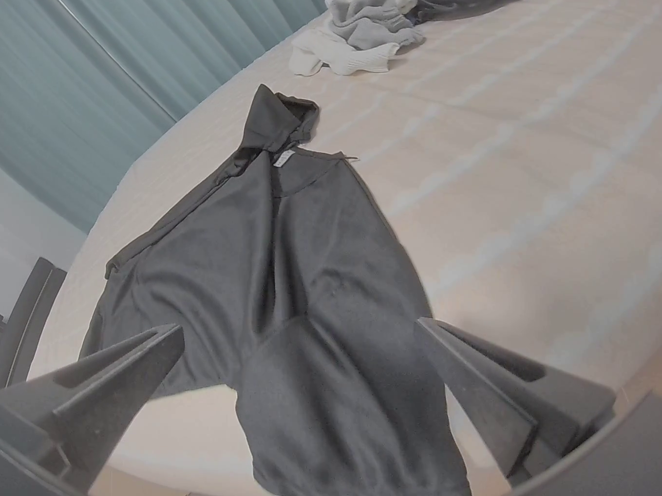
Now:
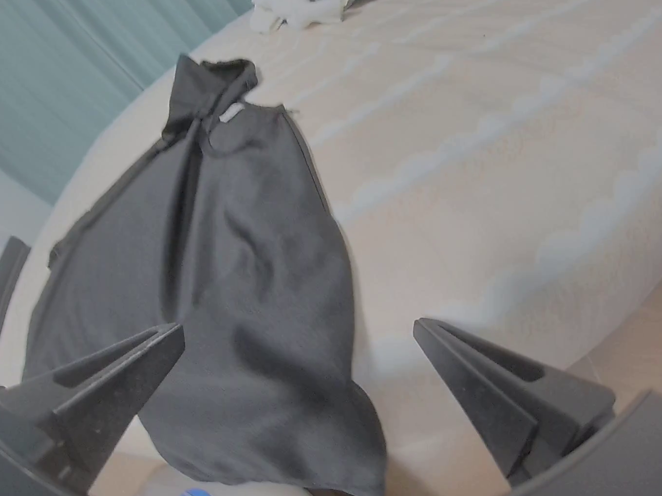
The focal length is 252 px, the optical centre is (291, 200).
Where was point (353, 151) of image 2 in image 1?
[432, 226]
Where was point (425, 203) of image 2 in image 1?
[503, 282]
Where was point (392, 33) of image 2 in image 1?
[447, 91]
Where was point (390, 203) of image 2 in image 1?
[473, 282]
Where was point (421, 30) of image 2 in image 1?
[476, 90]
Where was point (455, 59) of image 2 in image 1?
[514, 128]
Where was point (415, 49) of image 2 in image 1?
[475, 113]
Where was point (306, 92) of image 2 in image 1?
[370, 153]
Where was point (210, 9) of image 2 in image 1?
[239, 43]
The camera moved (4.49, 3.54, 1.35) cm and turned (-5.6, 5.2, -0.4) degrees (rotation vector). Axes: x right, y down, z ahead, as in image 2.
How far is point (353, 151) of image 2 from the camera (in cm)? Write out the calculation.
Same point in image 1: (432, 226)
Lens distortion: too large to triangulate
Estimated depth ≈ 16.3 cm
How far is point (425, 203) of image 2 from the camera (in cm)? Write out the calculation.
Same point in image 1: (503, 282)
Lens distortion: too large to triangulate
Estimated depth ≈ 11.8 cm
